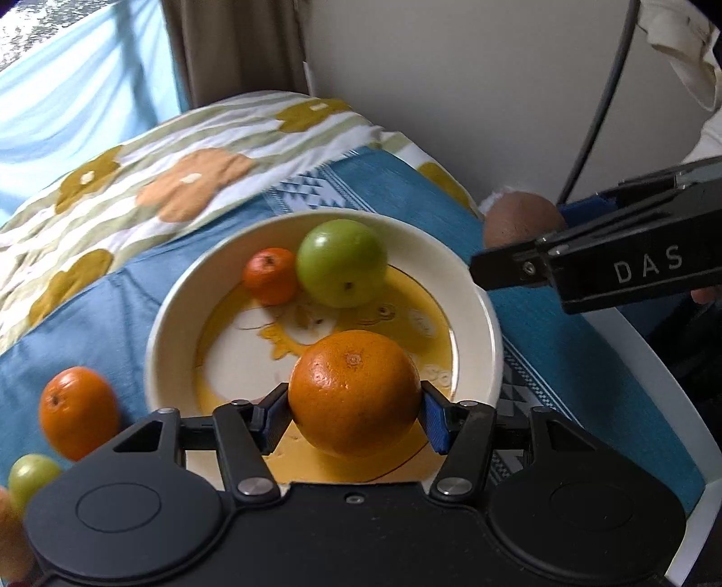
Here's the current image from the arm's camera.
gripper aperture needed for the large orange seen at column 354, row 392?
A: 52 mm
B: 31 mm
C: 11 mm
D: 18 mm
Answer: A: 52 mm
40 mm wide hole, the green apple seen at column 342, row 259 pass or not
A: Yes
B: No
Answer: B: No
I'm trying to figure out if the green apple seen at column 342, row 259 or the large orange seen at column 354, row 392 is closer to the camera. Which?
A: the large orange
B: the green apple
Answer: A: the large orange
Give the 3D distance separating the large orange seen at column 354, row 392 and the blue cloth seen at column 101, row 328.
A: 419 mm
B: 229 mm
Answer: B: 229 mm
